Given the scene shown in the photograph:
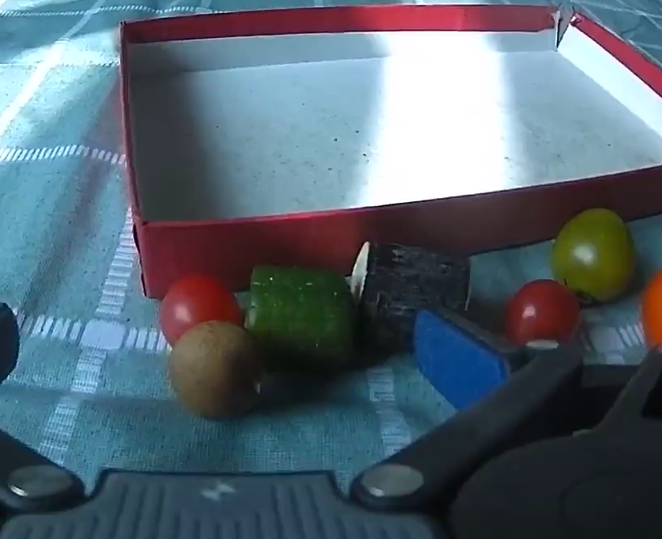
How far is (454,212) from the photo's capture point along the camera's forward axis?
214 millimetres

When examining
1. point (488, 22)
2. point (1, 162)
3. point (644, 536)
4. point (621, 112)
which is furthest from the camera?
point (488, 22)

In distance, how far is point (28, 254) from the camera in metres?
0.21

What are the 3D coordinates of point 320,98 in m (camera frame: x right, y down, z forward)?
(-0.004, -0.094, 0.322)

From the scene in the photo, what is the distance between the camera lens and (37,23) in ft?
1.24

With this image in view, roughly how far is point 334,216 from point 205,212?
0.224ft

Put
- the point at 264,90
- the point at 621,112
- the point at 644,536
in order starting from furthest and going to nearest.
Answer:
1. the point at 621,112
2. the point at 264,90
3. the point at 644,536

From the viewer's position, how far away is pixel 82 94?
0.31m

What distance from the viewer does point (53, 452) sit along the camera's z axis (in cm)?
14.9

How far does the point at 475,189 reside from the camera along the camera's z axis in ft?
0.90

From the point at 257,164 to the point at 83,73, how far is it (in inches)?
5.70

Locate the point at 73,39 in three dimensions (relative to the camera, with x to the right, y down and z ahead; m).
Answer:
(-0.174, -0.156, 0.362)

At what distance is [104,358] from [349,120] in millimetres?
183

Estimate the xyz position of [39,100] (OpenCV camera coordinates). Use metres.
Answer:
(-0.161, -0.092, 0.297)

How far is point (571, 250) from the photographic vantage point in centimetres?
21.7

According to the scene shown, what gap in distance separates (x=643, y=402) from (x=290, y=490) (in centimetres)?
5.5

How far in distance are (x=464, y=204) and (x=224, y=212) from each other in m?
0.10

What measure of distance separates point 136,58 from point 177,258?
0.18m

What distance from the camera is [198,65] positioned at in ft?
1.09

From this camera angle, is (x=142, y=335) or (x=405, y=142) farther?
(x=405, y=142)

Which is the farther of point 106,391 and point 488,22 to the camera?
point 488,22

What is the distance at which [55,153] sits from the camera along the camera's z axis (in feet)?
0.86

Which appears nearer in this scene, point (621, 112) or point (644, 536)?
point (644, 536)
